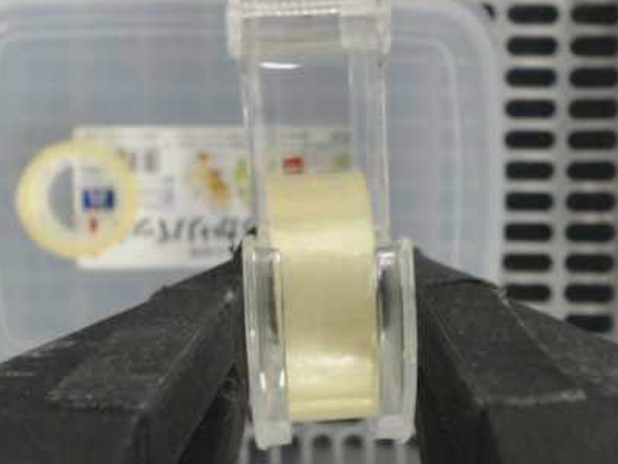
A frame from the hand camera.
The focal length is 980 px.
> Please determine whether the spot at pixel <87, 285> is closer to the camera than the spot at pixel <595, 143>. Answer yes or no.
Yes.
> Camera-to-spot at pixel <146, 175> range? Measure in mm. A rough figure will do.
Approx. 383 mm.
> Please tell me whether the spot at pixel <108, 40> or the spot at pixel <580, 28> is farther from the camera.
The spot at pixel <580, 28>.
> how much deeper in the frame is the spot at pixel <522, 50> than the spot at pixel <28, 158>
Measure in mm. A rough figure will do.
Approx. 69 mm.
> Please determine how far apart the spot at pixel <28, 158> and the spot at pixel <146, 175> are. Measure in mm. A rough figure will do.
Approx. 46 mm.
